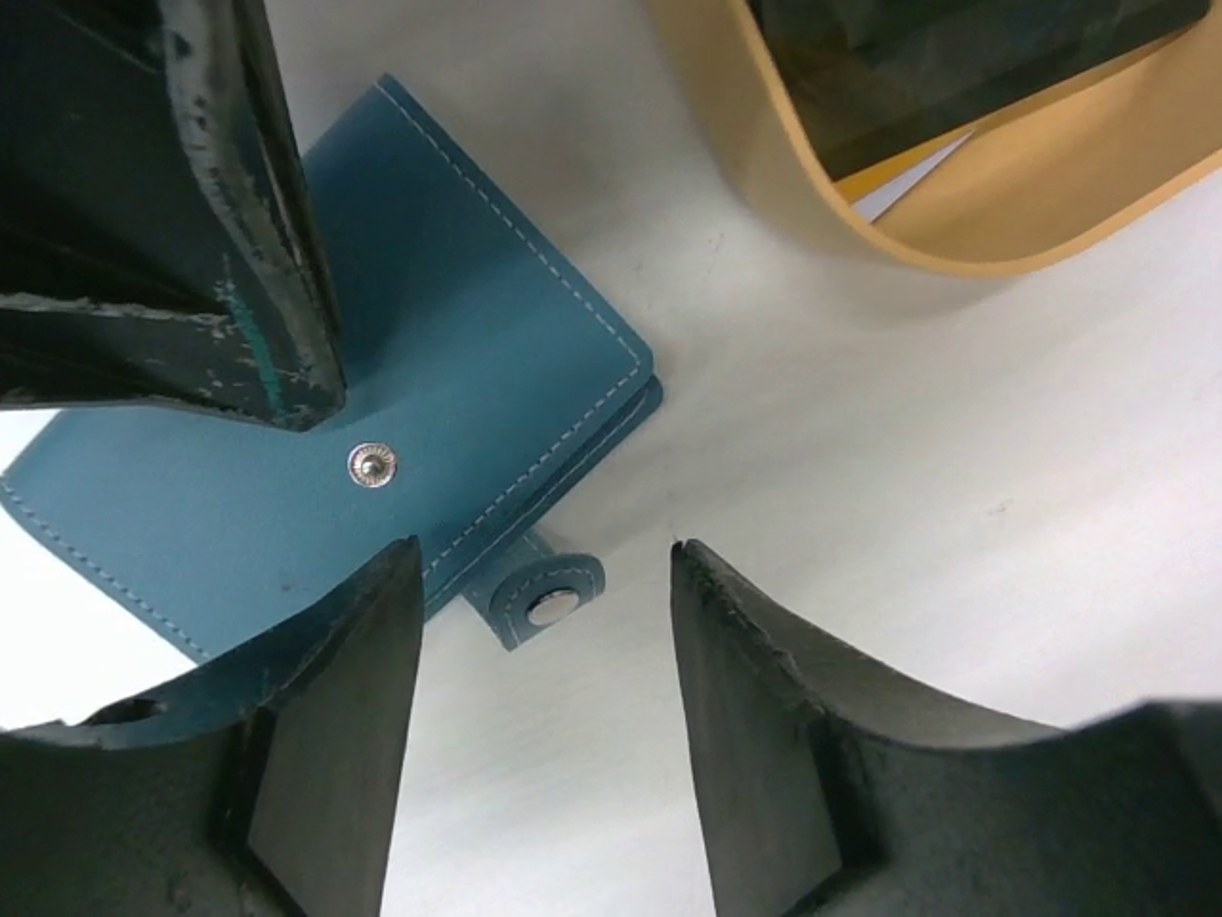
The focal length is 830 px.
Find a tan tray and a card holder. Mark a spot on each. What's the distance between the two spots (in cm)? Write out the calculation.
Tan tray: at (1066, 167), depth ~ 15.4 cm
Card holder: at (216, 516), depth ~ 15.3 cm
Offset in the image plane ~ 17.2 cm
Depth offset = 15.4 - 15.3 = 0.1 cm
Total distance = sqrt(offset in the image plane**2 + depth offset**2) = sqrt(17.2**2 + 0.1**2) = 17.2 cm
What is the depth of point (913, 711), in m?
0.074
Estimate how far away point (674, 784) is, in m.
0.202
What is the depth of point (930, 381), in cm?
18.1
